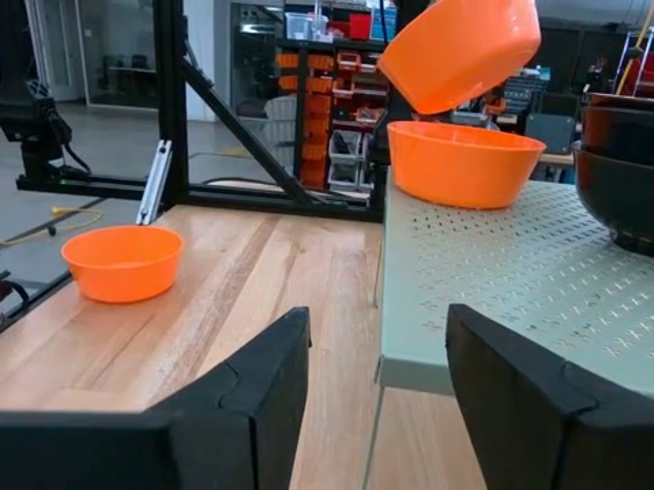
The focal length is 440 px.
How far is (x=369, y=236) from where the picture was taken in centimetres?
71.0

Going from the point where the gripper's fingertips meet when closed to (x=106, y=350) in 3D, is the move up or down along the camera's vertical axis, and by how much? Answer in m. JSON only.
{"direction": "down", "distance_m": 0.075}

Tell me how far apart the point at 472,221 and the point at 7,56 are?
79.5 centimetres

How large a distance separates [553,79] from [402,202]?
17.554 ft

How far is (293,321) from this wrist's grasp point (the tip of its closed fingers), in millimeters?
24

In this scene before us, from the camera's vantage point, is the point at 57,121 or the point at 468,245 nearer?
the point at 468,245

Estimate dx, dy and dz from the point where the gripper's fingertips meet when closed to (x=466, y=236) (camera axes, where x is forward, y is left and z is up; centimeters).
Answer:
(14.7, -7.0, 2.5)

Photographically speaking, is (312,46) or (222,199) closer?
(222,199)

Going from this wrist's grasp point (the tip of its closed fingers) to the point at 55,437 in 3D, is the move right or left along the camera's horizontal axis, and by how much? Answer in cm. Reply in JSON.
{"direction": "left", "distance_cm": 3.4}

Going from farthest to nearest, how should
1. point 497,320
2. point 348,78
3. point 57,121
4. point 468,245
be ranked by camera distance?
point 348,78 > point 57,121 > point 468,245 > point 497,320

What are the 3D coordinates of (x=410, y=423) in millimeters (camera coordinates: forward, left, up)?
(342, -66, -141)

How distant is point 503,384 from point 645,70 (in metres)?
5.368

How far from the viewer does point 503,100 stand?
93.30 inches

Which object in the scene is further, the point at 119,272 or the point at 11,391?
the point at 119,272

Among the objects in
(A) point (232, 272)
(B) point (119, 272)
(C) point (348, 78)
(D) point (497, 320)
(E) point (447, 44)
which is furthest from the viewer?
(C) point (348, 78)

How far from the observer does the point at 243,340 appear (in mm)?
420

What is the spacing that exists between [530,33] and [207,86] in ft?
1.854

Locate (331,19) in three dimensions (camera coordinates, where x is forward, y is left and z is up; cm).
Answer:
(282.7, -3.1, 145.0)

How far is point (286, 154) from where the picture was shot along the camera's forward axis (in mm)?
3218

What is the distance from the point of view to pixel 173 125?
2.459ft

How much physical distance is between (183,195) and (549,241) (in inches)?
26.33

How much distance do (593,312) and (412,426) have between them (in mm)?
202

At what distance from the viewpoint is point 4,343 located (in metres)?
0.388

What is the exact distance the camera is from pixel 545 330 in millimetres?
164

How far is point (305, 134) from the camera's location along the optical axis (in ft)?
10.022

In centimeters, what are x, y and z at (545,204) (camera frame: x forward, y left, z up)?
(33.8, -17.0, 3.1)

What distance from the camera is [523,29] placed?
0.312 m
